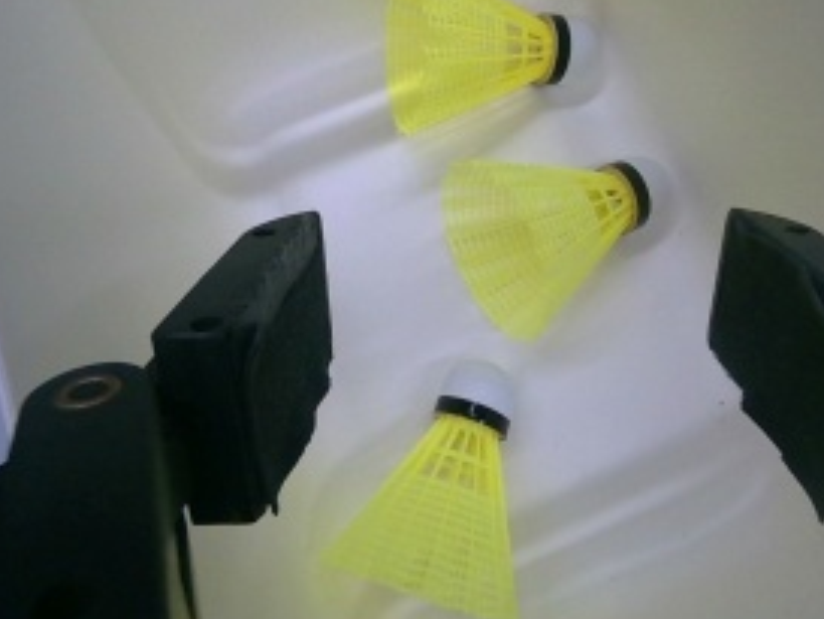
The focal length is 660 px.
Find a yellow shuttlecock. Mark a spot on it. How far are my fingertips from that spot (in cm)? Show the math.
Where the fingertips would meet: at (535, 295), depth ~ 11.2 cm
Yellow shuttlecock: at (535, 215), depth ~ 20.5 cm
Ahead = object depth - fingertip depth = 20.5 - 11.2 = 9.3 cm
Right of the fingertips ~ 0.8 cm
Down from the fingertips ~ -2.3 cm
Straight-line distance = sqrt(ahead**2 + right**2 + down**2) = sqrt(9.3**2 + 0.8**2 + (-2.3)**2) = 9.6 cm
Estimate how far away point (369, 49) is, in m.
0.267
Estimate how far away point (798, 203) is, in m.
0.190
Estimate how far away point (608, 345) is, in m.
0.251
